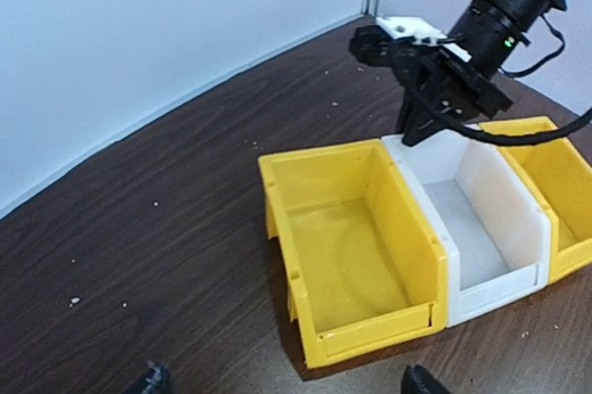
Straight-line check: does the yellow plastic bin at pixel x=363, y=253 lie more than 40 cm from the fingertips? Reply YES or NO.
NO
Moving the yellow plastic bin at pixel x=363, y=253 toward the white plastic bin at pixel x=491, y=224: is that a move to the left or to the right in this view?
right
Would the gripper's fingertips pass the white plastic bin at pixel x=491, y=224 on a forward move of 40 cm? Reply YES or NO.
YES
